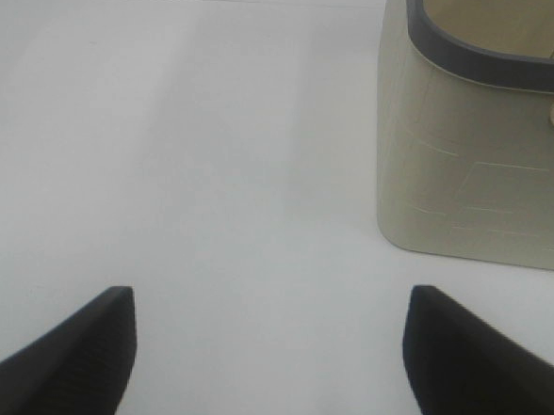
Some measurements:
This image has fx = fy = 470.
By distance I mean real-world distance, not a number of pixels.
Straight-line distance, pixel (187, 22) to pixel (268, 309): 405 millimetres.
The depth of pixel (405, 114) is 310 millimetres.
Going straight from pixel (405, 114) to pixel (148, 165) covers 251 millimetres.
